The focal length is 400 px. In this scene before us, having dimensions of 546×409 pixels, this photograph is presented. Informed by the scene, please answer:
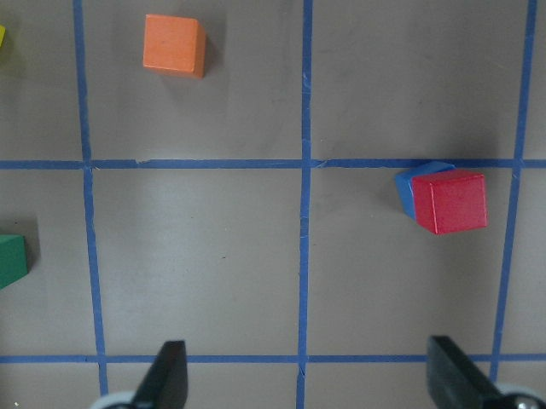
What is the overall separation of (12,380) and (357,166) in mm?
497

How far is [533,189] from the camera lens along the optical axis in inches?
17.59

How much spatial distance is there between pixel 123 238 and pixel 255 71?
9.48 inches

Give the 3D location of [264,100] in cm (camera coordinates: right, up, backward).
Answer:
(-1.2, 11.3, -43.1)

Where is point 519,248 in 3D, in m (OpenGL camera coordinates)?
(0.284, -0.051, -0.459)

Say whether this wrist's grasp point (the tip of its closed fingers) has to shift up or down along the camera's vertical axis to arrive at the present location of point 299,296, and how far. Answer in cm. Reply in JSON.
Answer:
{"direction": "down", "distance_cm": 5.1}

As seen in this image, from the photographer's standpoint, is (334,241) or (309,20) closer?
(309,20)

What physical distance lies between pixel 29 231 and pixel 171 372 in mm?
415

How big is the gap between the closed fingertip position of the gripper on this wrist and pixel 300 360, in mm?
350

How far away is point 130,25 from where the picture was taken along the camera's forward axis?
0.418 metres

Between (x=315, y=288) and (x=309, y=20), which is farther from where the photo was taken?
(x=315, y=288)

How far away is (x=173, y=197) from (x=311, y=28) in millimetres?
237

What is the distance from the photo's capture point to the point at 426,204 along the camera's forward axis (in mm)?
365

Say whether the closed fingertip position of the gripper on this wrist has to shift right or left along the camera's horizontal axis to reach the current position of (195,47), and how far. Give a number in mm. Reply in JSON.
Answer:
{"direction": "left", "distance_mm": 87}

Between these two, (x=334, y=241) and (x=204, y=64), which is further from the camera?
(x=334, y=241)

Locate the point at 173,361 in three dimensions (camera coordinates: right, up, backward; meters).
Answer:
(-0.033, -0.052, -0.130)

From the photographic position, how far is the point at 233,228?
45.6cm

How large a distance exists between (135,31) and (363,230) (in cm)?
33.0

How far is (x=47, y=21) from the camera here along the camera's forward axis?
1.370ft

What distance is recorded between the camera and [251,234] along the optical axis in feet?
1.499

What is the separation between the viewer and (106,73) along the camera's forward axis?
42.7cm

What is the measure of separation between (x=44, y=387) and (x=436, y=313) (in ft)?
1.607

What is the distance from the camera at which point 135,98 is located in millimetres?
431

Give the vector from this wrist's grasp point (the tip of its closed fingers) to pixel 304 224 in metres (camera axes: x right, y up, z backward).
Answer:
(0.023, 0.035, -0.294)

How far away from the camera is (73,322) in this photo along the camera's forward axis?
0.476 meters
